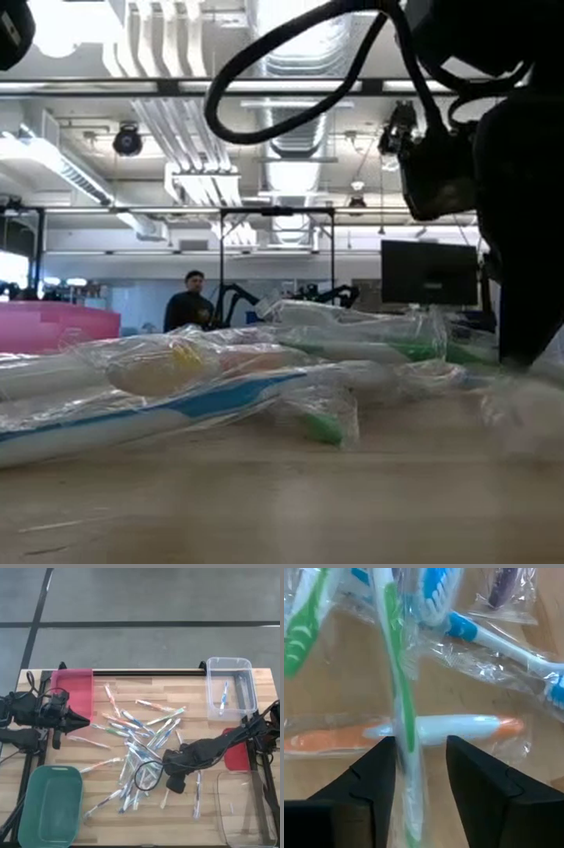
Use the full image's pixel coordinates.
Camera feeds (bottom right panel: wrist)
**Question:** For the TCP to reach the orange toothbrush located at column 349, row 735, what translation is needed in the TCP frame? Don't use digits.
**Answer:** Left three centimetres, then up zero centimetres, then forward one centimetre

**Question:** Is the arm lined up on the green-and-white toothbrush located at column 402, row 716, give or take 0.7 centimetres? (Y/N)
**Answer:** N

